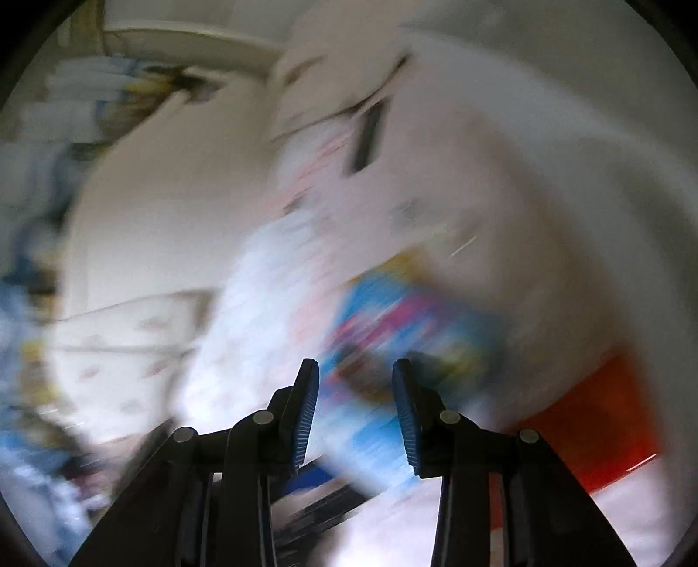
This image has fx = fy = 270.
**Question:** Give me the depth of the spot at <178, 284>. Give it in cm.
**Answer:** 66.9

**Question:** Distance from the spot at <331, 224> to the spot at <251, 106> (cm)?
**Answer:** 83.1

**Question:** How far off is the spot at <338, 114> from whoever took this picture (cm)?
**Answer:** 56.6

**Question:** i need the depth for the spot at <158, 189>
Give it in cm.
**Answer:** 65.4

